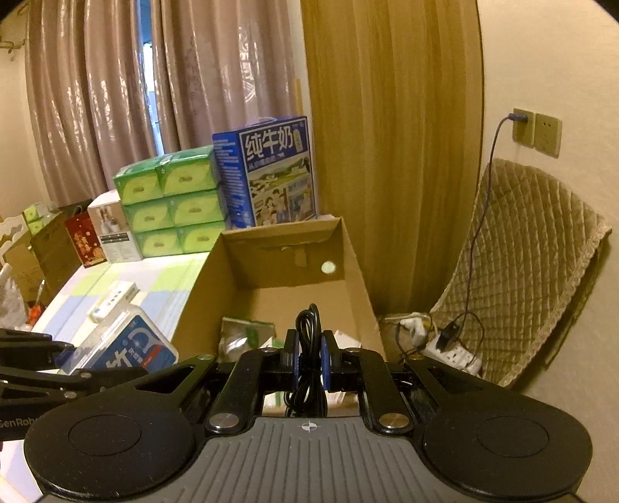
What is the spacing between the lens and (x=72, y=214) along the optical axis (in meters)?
1.23

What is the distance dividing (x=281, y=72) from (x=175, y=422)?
5.173 feet

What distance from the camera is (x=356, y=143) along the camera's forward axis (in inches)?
26.66

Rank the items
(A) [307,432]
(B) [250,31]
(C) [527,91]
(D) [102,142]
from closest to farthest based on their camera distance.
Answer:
1. (A) [307,432]
2. (C) [527,91]
3. (B) [250,31]
4. (D) [102,142]

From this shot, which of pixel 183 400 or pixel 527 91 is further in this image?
pixel 527 91

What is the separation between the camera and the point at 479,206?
666 millimetres

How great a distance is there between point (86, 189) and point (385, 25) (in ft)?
6.02

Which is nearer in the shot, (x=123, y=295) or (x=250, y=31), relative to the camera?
(x=123, y=295)

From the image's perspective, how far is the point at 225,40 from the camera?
1083 millimetres

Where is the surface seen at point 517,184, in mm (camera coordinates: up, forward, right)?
(190, 517, 479)

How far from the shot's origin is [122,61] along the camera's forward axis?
1.02 meters

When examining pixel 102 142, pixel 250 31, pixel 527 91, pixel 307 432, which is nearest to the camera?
pixel 307 432

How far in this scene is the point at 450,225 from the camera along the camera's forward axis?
82.8cm

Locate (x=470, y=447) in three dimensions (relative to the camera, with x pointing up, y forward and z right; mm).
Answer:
(-36, 43, 33)

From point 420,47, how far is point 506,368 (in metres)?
0.81

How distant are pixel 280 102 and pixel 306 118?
0.85m

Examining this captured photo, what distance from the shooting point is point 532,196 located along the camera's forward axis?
0.47 meters

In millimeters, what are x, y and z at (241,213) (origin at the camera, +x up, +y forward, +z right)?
(119, 622, -147)

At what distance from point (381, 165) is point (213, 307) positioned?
55.6 centimetres

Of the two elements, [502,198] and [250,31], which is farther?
[250,31]

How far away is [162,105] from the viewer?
1197mm

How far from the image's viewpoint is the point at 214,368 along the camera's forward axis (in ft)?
0.28
